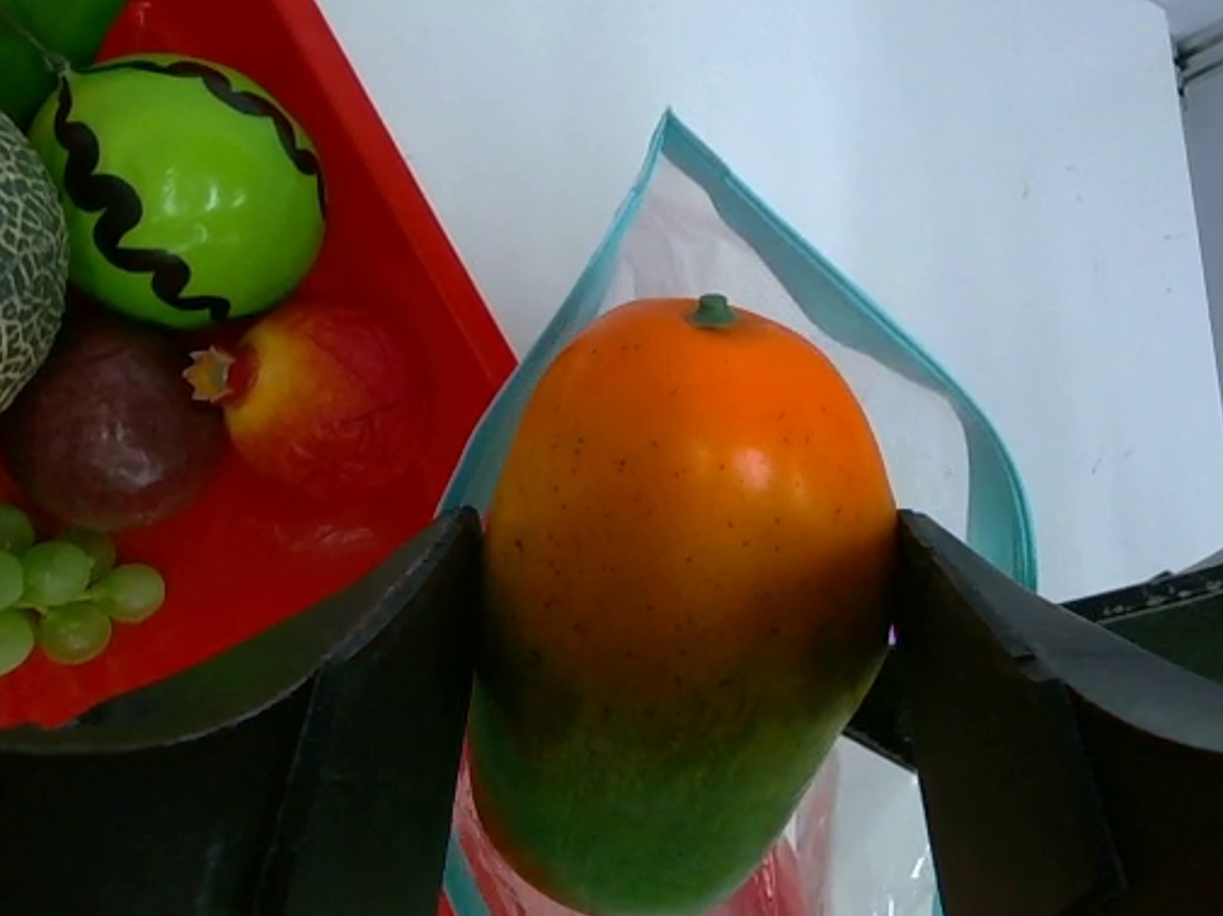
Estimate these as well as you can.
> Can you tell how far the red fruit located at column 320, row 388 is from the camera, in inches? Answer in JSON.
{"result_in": 11.3}
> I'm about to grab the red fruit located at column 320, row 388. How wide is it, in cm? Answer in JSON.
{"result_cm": 5.9}
